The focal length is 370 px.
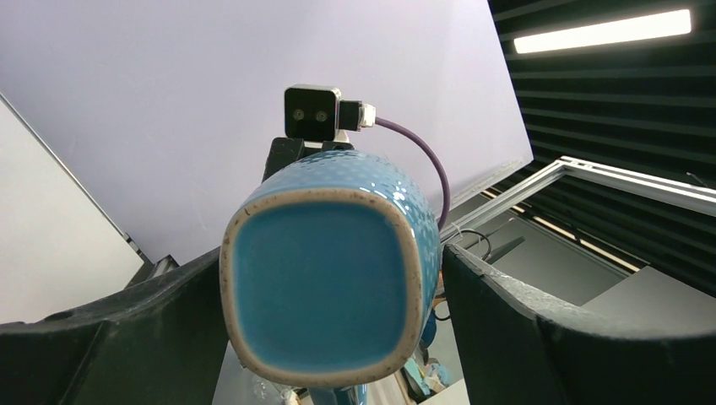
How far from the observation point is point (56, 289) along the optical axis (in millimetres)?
481

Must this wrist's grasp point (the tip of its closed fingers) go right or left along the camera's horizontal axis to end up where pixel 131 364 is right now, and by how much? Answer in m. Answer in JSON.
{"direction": "left", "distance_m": 0.038}

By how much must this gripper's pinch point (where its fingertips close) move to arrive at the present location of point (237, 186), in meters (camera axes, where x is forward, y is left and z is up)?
(0.621, 0.245, 0.061)

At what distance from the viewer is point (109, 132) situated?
2.251 ft

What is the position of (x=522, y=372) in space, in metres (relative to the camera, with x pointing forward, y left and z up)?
(0.071, -0.032, -0.032)

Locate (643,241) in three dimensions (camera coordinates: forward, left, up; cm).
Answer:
(271.9, -216.8, -26.2)

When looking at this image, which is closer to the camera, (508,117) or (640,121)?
(508,117)

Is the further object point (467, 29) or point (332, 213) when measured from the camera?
point (467, 29)

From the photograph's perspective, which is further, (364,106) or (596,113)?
(596,113)

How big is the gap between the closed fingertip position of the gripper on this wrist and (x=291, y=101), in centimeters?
17.6

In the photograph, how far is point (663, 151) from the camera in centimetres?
208.7

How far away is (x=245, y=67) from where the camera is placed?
713mm

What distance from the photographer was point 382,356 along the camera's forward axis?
0.091 meters

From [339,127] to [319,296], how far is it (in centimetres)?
22.2

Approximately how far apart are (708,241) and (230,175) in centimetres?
289.7

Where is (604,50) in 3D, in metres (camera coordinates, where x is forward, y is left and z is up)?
(2.083, -1.437, 0.905)

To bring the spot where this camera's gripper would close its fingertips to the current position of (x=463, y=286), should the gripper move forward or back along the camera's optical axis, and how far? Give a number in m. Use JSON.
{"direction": "back", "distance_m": 0.040}

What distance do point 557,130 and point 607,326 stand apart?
10.315ft

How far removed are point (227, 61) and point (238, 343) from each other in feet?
2.368

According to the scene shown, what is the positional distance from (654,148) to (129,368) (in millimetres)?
2757

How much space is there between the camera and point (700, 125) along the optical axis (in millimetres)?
1848

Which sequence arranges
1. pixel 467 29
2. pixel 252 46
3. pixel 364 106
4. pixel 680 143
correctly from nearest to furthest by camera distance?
pixel 364 106 < pixel 252 46 < pixel 467 29 < pixel 680 143

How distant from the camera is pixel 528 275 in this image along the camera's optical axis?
3310 mm

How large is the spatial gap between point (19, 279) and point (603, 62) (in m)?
2.702

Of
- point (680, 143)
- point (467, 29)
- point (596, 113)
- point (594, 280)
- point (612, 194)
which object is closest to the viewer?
point (467, 29)

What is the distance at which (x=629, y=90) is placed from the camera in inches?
82.05

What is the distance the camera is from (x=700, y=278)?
2.477 metres
